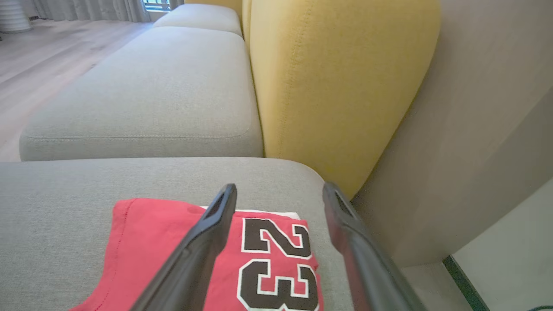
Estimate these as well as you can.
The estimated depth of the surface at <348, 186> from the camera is 0.62 m.
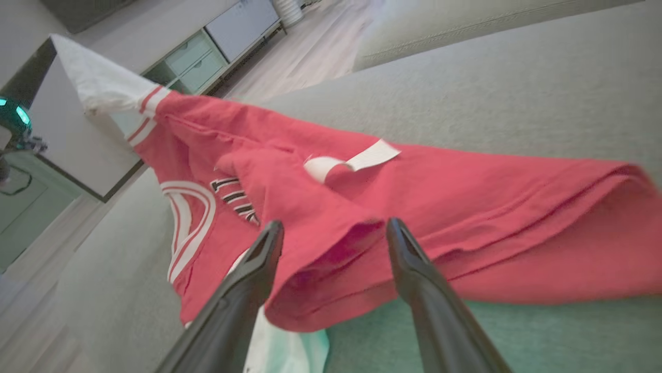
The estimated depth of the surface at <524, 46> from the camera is 0.23 m.
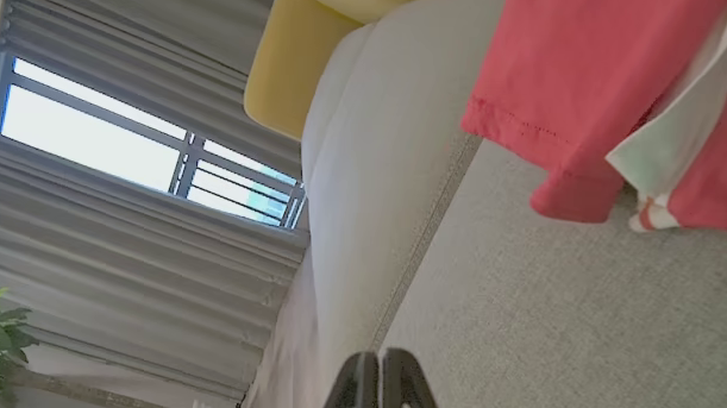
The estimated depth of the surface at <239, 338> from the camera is 4.00 m.
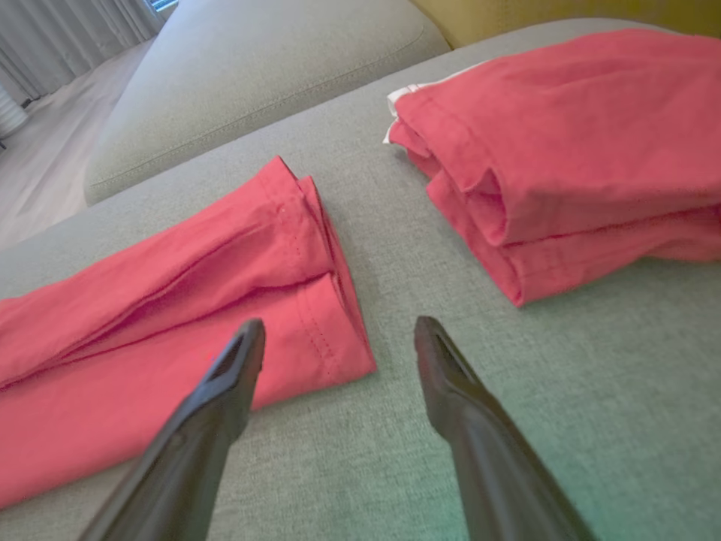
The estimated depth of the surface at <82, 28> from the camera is 2.80 m.
